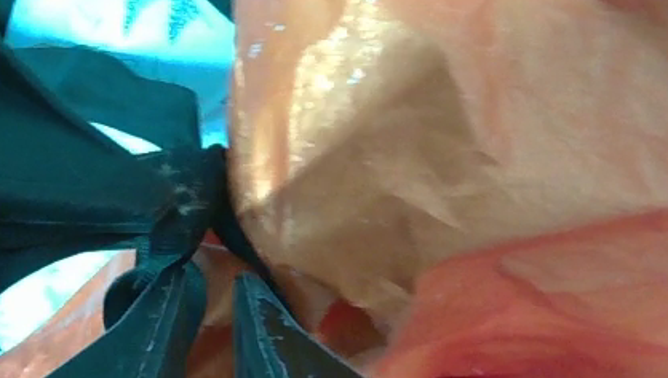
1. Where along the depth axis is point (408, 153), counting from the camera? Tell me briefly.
The estimated depth of point (408, 153) from the camera is 4.3 inches.
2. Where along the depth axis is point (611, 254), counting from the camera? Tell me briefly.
The estimated depth of point (611, 254) from the camera is 4.6 inches.
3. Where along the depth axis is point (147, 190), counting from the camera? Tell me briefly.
The estimated depth of point (147, 190) from the camera is 5.0 inches.
